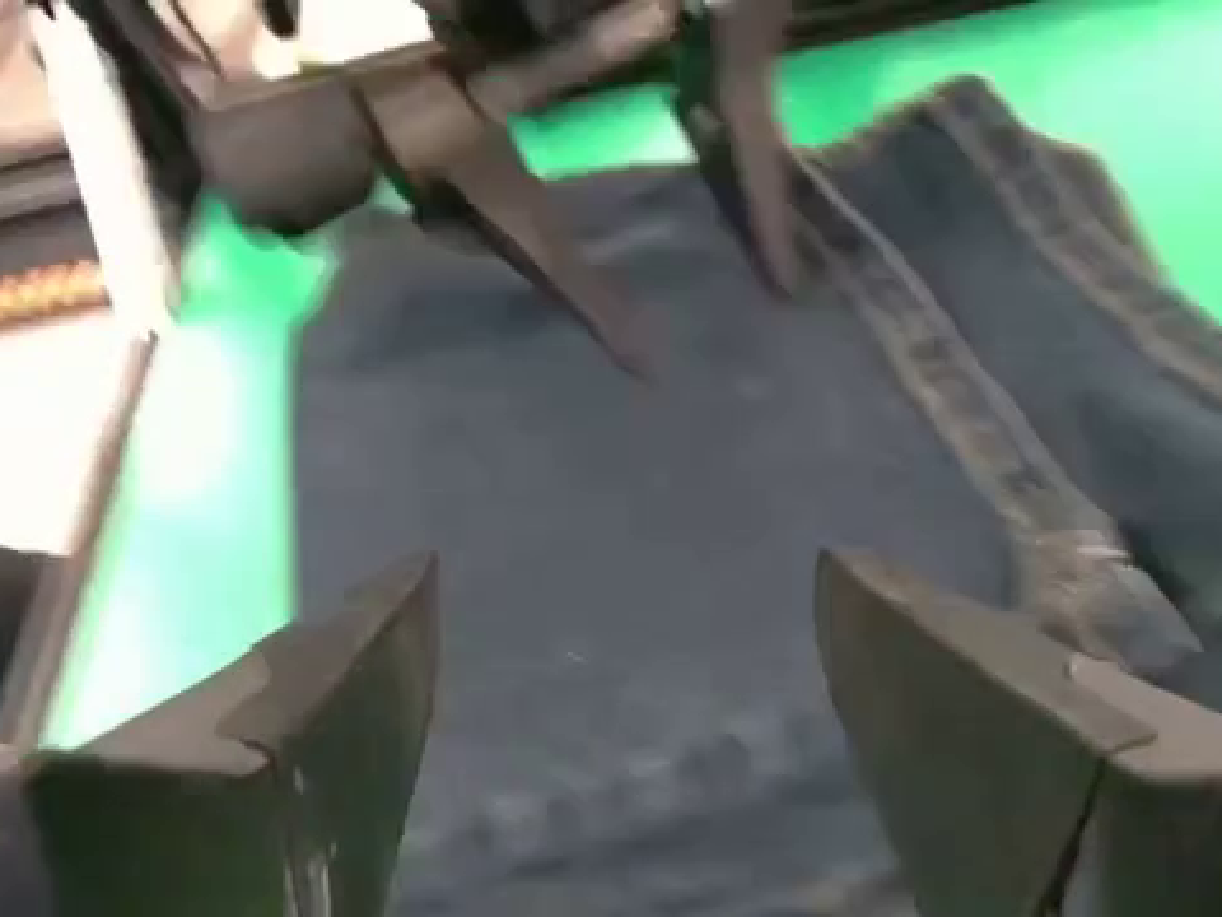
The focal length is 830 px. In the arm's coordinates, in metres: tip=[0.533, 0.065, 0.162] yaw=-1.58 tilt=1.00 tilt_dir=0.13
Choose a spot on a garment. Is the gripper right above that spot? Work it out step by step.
Garment: pixel (991, 419)
Spot straight below the gripper: (694, 809)
Error right in the image ≈ 0.100 m
Error up in the image ≈ 0.105 m
Image right, in the arm's axes = (cos(yaw), sin(yaw)) = (cos(-1.58), sin(-1.58)) = (-0.009, -1.000)
Image up, in the arm's axes = (-sin(yaw), cos(yaw)) = (1.000, -0.009)
Move = error right × image right + error up × image up = 0.100 × (-0.009, -1.000) + 0.105 × (1.000, -0.009) = (0.104, -0.101) m
Target = tip + move = (0.533, 0.065) + (0.104, -0.101) = (0.637, -0.036) m
Length of the move = √(0.104² + (-0.101)²) = 0.145 m
Lined up (within 0.02 m)? 0.145 ≥ 0.02, so no
